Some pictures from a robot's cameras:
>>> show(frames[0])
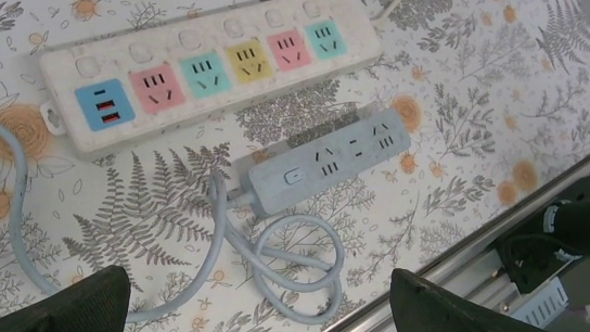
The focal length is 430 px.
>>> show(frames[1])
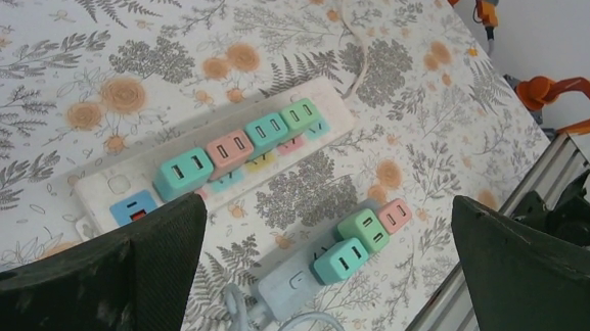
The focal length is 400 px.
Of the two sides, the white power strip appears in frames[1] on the left.
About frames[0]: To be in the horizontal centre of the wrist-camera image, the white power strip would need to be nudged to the right.
